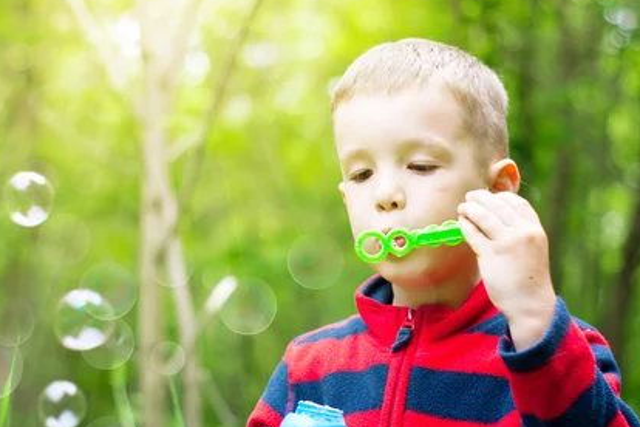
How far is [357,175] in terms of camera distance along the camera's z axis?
171 cm

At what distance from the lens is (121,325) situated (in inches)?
116

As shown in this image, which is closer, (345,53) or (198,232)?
(345,53)

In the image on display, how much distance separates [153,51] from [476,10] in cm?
167

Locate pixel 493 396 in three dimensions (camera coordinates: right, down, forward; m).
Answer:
(0.26, 0.28, 1.62)

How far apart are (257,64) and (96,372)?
5.59m

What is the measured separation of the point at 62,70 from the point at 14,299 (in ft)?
7.23

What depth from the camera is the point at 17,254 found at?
9.85 metres

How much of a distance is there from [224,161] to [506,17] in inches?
227

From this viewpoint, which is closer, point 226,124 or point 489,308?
point 489,308

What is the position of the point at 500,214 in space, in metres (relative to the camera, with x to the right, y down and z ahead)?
(0.24, 0.00, 1.46)

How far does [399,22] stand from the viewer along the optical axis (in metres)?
6.60

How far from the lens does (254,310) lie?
18.5ft

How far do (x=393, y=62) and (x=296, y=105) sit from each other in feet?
27.3

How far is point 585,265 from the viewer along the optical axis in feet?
29.1

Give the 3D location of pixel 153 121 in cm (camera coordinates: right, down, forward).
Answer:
(-74, -41, 477)

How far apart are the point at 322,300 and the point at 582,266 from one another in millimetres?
3245

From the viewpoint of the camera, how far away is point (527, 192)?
201 inches

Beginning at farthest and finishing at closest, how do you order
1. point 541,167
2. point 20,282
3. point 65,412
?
point 20,282 → point 541,167 → point 65,412

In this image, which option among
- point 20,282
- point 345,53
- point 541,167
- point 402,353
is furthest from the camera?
point 20,282

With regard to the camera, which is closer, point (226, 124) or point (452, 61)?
point (452, 61)

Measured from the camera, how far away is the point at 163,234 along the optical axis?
4668 millimetres

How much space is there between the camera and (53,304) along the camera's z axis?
12.7m
